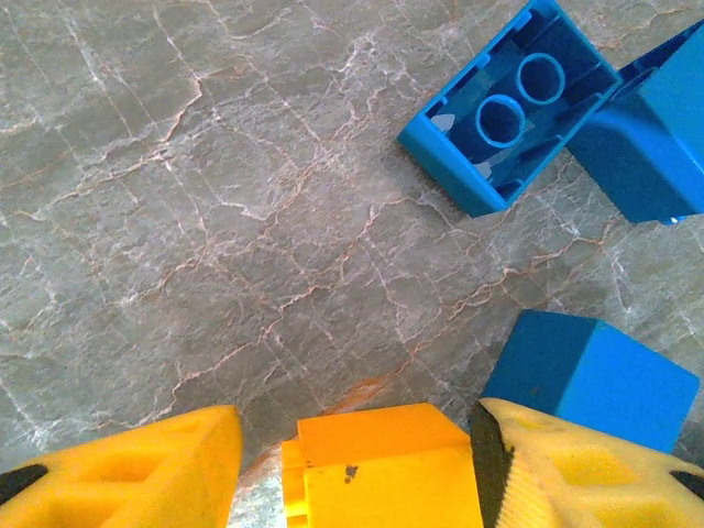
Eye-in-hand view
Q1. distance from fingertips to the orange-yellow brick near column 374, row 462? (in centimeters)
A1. 0.9 cm

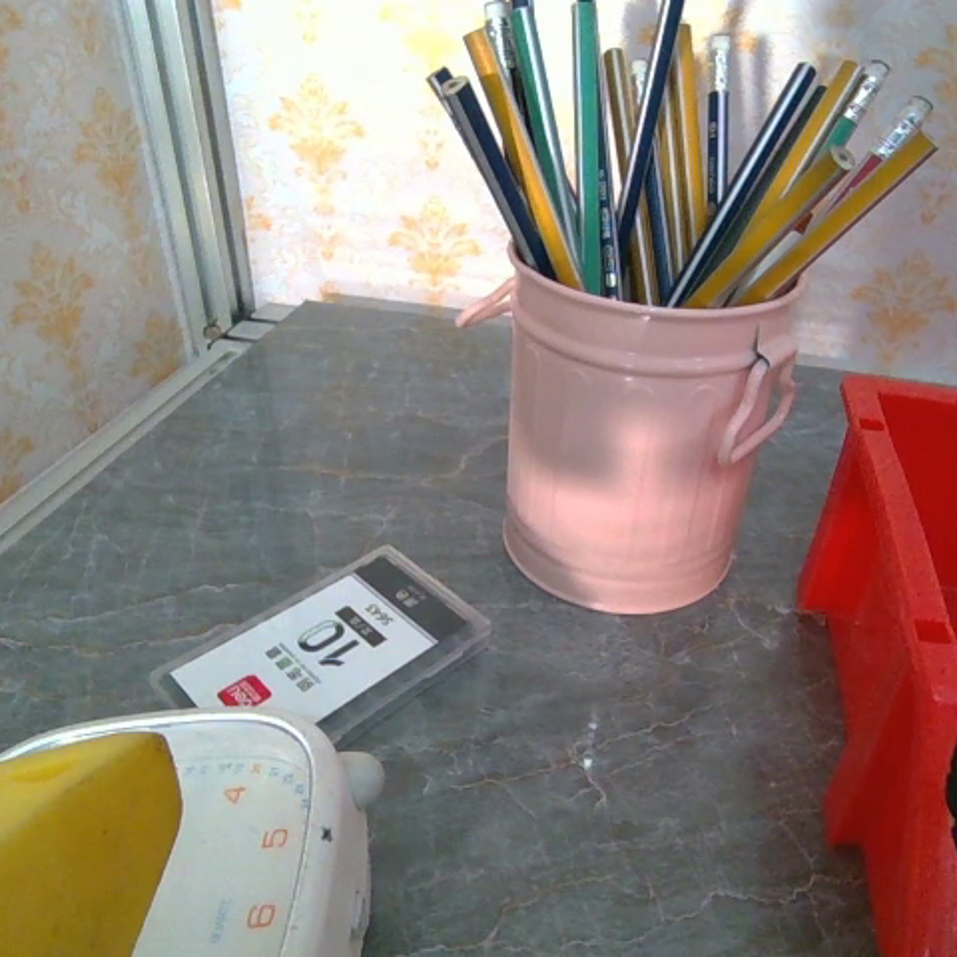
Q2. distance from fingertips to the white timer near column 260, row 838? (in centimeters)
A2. 9.6 cm

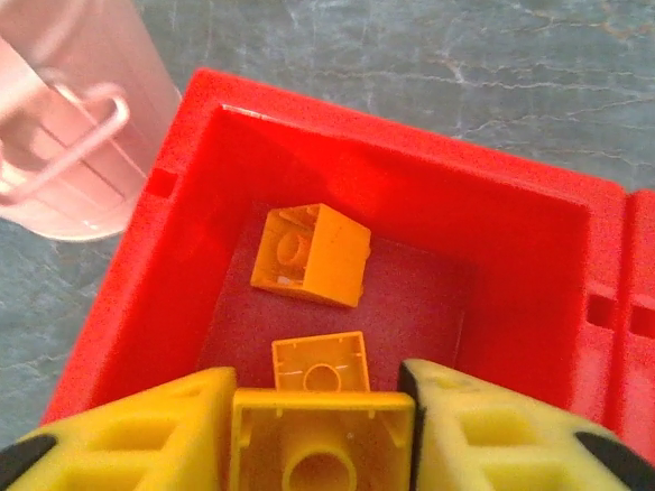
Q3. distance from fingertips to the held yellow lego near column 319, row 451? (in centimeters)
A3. 1.9 cm

